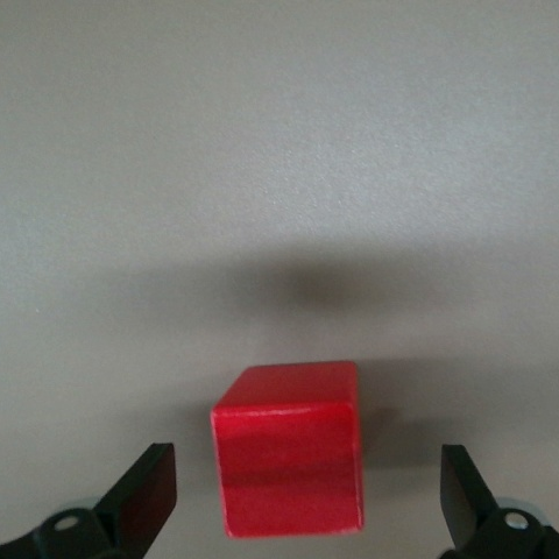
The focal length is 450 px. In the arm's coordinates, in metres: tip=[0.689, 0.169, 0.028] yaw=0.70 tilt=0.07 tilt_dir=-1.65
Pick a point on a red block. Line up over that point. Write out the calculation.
Red block: pixel (290, 448)
Where the gripper would land: (309, 455)
Gap right in the image ≈ -0.006 m
Gap up in the image ≈ 0.007 m
Image right, in the arm's axes = (cos(yaw), sin(yaw)) = (cos(0.70), sin(0.70)) = (0.765, 0.644)
Image up, in the arm's axes = (-sin(yaw), cos(yaw)) = (-0.644, 0.765)
Move = gap right · image right + gap up · image up = -0.006 · (0.765, 0.644) + 0.007 · (-0.644, 0.765) = (-0.009, 0.001) m
Target = tip + move = (0.689, 0.169) + (-0.009, 0.001) = (0.680, 0.170) m
Distance to move = √((-0.009)² + 0.001²) = 0.009 m
Lined up already (within 0.02 m)? 0.009 < 0.02, so yes
